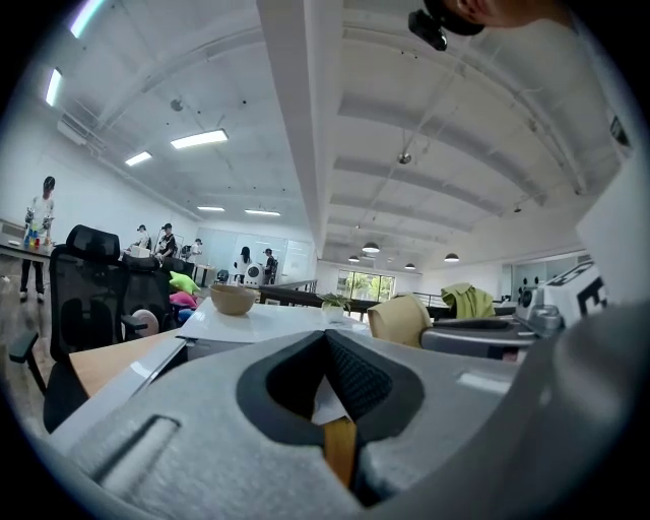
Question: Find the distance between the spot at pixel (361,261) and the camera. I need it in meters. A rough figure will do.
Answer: 5.62 m.

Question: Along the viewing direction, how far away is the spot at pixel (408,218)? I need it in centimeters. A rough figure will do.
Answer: 448 cm.

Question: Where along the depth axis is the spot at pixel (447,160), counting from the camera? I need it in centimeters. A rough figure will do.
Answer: 218 cm.

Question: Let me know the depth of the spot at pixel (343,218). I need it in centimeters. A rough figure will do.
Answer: 536 cm.

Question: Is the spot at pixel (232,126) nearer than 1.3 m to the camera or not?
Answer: Nope.

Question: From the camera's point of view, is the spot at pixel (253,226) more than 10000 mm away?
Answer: Nope.

